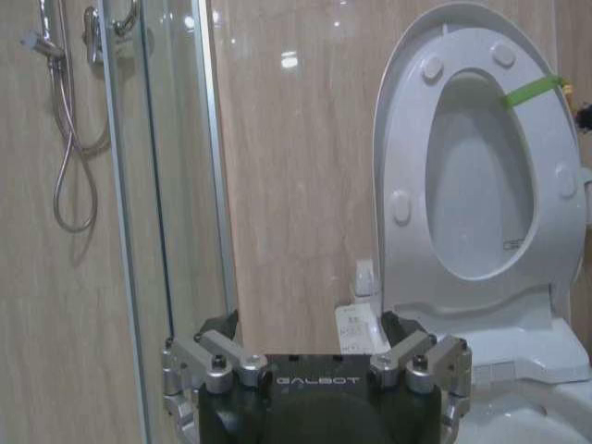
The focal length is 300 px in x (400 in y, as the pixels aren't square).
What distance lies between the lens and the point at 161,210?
0.57 m

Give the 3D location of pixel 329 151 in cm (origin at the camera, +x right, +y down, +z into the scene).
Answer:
(10.8, -17.9, 97.7)

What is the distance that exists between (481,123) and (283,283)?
63.2 cm

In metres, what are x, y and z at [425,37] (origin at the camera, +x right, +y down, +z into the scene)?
(0.291, -0.315, 0.668)

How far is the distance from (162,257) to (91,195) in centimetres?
62.8

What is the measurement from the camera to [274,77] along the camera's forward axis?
985 mm

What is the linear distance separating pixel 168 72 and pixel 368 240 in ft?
2.18

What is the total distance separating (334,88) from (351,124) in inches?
4.15

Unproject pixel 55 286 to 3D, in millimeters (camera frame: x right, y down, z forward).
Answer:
(-801, 156, 999)

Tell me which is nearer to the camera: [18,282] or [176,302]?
[176,302]

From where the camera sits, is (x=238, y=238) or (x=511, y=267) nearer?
(x=511, y=267)

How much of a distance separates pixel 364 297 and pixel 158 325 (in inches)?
19.05

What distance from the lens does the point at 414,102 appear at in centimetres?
63.4

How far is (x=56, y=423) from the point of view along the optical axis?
0.98m

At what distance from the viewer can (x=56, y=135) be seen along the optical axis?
1.00 metres

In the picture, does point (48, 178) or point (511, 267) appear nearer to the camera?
point (511, 267)

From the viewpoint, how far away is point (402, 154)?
2.016 ft

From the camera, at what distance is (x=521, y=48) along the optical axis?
0.62 m

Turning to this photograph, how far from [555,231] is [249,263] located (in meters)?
0.78

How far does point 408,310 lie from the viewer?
2.043 feet

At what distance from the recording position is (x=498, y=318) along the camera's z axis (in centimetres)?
61.7
